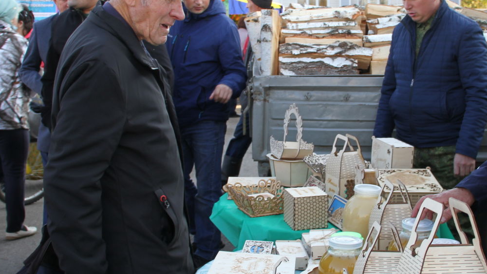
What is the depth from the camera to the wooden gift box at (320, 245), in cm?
232.4
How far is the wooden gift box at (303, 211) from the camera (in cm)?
283.6
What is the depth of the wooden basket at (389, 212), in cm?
207.2
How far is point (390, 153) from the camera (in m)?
3.252
